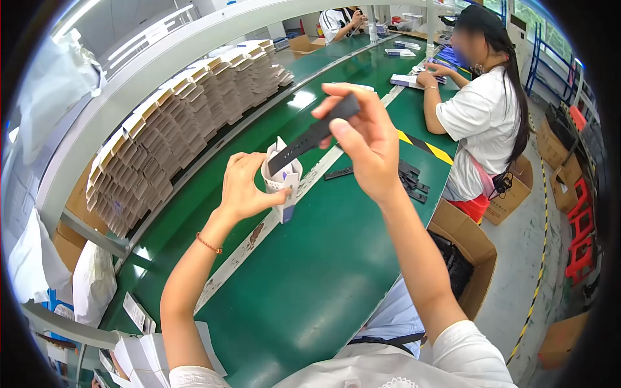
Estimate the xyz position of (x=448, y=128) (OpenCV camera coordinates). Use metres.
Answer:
(0.446, -0.220, 0.473)

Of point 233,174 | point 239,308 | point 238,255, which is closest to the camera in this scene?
point 233,174

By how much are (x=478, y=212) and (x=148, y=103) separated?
59.49 inches

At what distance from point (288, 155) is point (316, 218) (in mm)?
274

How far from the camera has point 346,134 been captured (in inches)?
6.30

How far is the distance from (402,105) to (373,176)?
655 millimetres

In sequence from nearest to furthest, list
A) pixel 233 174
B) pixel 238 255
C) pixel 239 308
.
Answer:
pixel 233 174 < pixel 239 308 < pixel 238 255

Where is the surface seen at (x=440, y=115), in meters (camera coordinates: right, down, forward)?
(0.412, -0.256, 0.466)

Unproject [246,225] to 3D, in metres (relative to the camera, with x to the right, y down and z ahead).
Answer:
(-0.155, 0.068, 0.500)

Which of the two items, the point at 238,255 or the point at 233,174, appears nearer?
the point at 233,174

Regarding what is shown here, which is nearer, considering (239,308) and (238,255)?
(239,308)

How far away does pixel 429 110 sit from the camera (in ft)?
1.671

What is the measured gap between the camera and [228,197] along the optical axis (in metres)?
0.290

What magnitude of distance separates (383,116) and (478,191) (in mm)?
802

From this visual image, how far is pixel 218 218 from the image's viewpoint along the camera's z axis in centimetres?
28.6

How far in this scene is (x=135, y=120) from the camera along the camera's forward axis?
1.523ft

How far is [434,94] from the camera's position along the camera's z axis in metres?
0.514

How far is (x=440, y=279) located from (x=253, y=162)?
1.086 ft

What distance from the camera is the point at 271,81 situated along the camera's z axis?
76.9 cm

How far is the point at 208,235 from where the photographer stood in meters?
0.278

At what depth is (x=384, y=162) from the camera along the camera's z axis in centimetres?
17.0

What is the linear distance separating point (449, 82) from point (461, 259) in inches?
36.01
